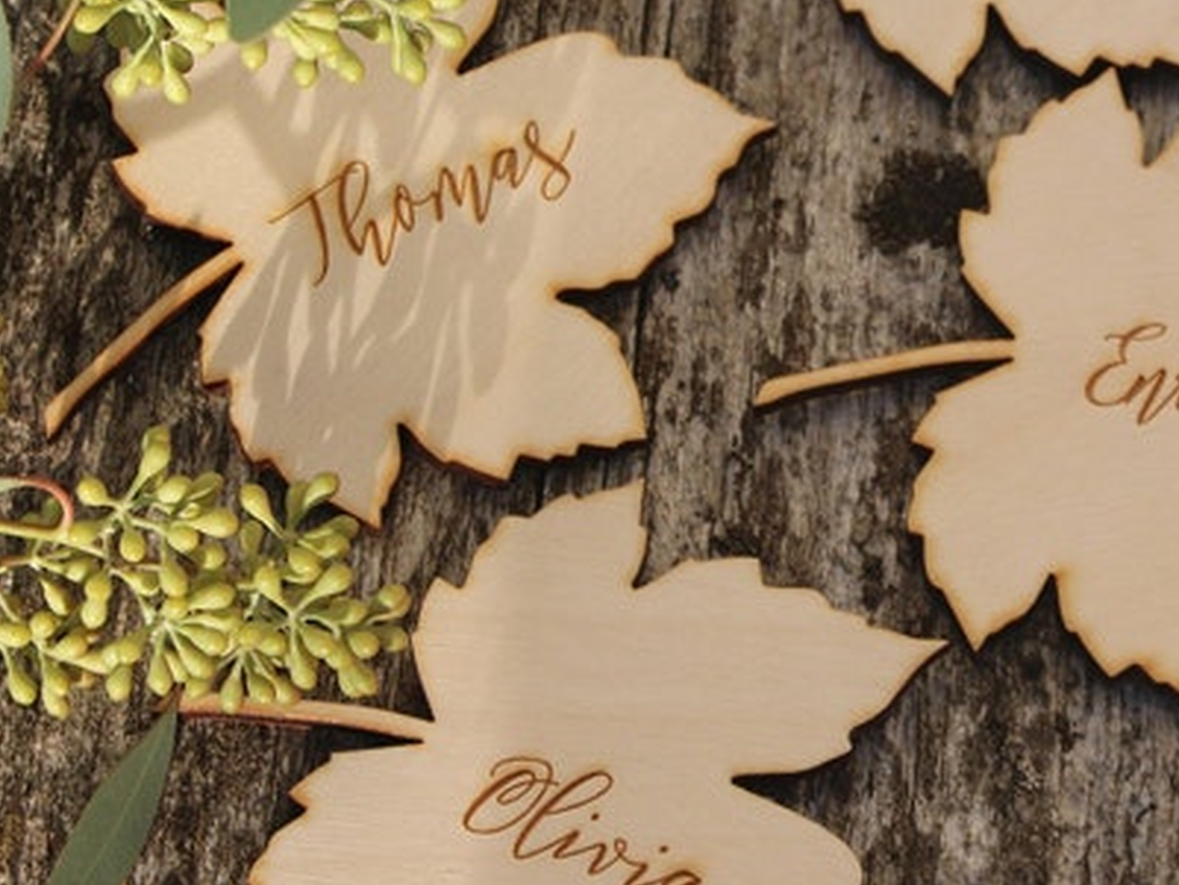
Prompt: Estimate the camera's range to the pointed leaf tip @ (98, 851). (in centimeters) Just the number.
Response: 35.4

